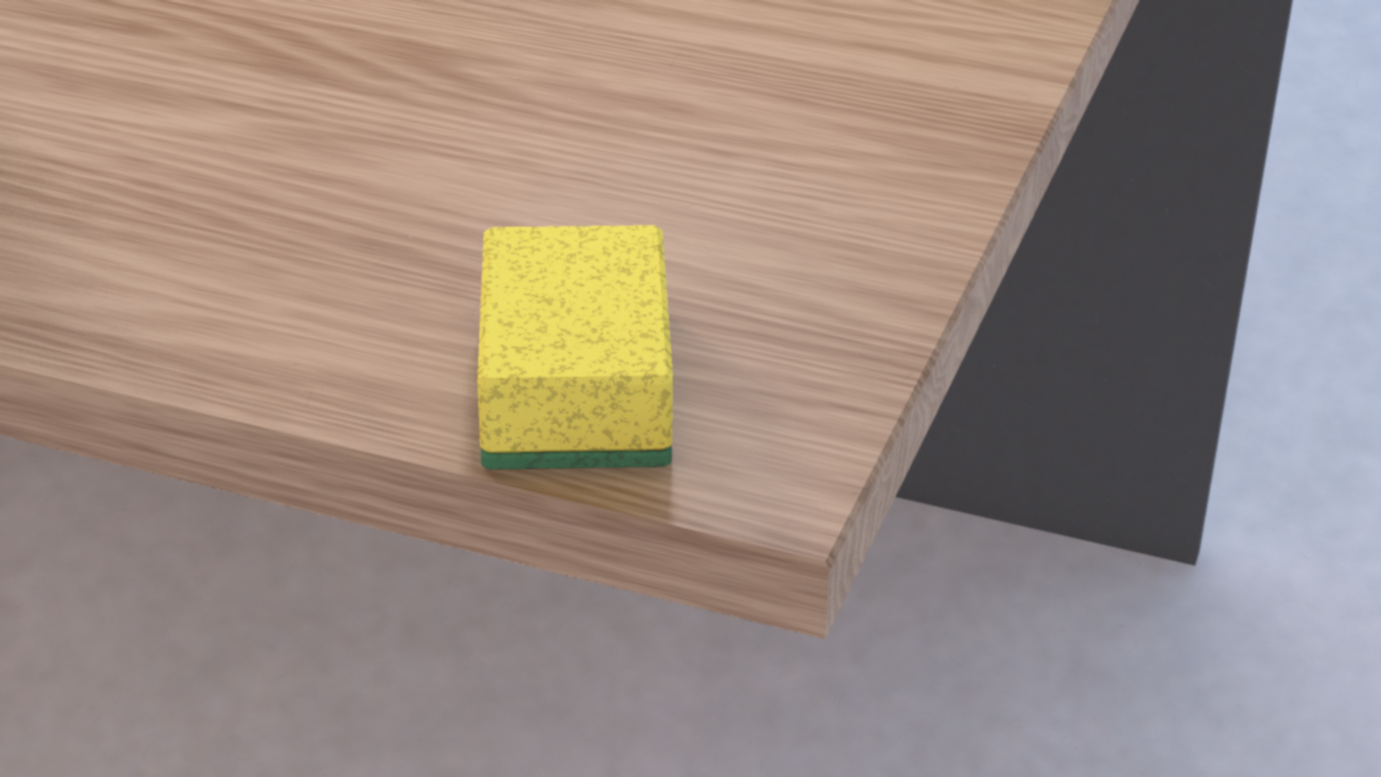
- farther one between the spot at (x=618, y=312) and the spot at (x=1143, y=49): The spot at (x=1143, y=49).
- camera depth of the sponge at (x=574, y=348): 768 millimeters.
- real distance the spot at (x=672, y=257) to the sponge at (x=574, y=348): 117 millimeters.
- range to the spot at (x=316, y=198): 905 millimeters.
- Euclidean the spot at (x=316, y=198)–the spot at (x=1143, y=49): 1064 millimeters.
